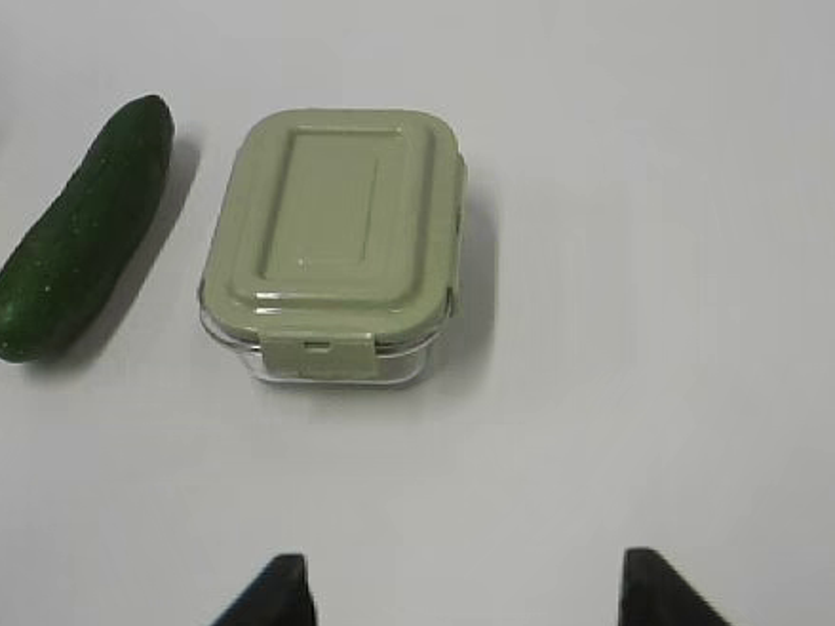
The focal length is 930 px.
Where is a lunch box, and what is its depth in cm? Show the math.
Location: (337, 236)
Opposite edges: (211, 238), (460, 254)
Size in the image = √((460 - 211)² + (254 - 238)²) = 250 px
Physical size ≈ 10.6 cm
Depth = focal length × physical size / size in the image = 930 × 10.6 / 250 = 39.4 cm
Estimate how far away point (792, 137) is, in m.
0.506
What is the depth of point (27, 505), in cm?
38.7
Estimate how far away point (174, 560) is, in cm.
37.2
